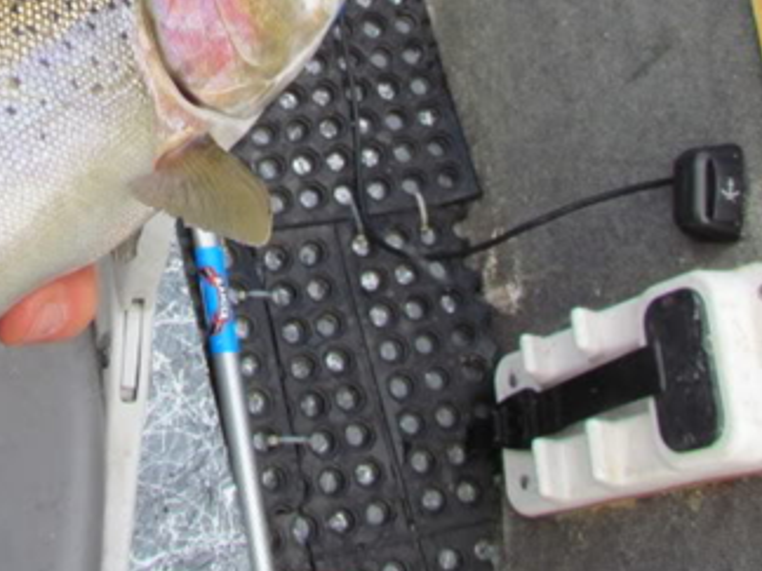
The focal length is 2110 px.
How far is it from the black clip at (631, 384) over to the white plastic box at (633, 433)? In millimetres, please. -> 32 mm.
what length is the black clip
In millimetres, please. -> 118 mm.
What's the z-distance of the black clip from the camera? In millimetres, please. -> 1098 mm.
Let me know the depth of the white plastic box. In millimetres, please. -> 1114 mm.
